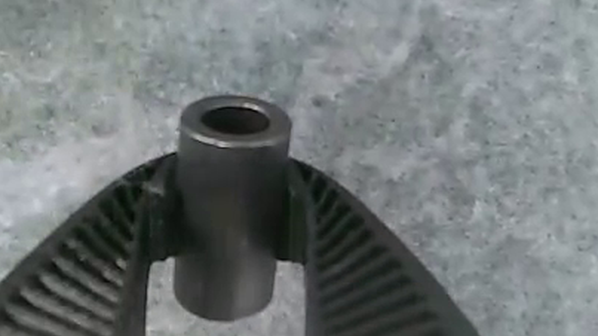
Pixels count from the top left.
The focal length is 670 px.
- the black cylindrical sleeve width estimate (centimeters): 1.9
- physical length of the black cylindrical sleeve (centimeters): 4.0
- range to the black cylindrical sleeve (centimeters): 11.4
